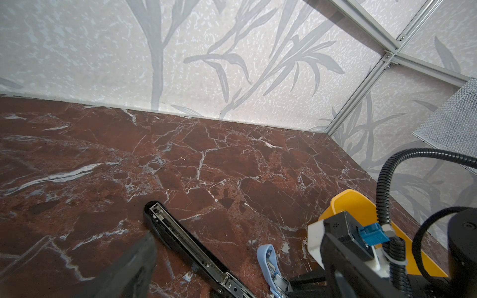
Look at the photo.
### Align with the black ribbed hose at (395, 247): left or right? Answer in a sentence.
It's right for the black ribbed hose at (395, 247).

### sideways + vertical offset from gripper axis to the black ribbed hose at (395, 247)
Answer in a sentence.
Move 13.4 centimetres right and 4.6 centimetres down.

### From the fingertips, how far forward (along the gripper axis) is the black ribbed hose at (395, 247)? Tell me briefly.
Approx. 2.8 centimetres.

